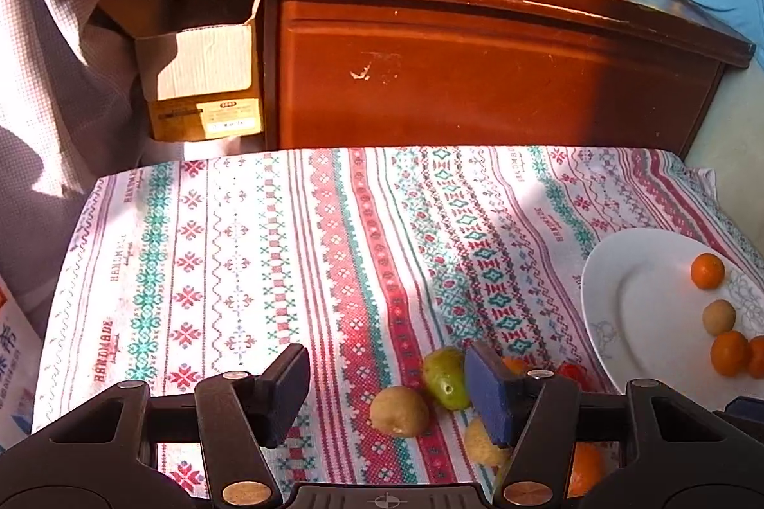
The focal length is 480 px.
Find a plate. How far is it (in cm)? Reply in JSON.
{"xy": [645, 309], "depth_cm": 30.6}
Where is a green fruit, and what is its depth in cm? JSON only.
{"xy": [446, 378], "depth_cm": 23.6}
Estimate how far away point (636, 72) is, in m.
0.389
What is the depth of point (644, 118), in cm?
43.0
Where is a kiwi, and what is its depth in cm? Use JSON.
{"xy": [400, 412], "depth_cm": 21.9}
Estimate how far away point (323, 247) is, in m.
0.318
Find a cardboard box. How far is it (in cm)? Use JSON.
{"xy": [202, 84], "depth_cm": 45.4}
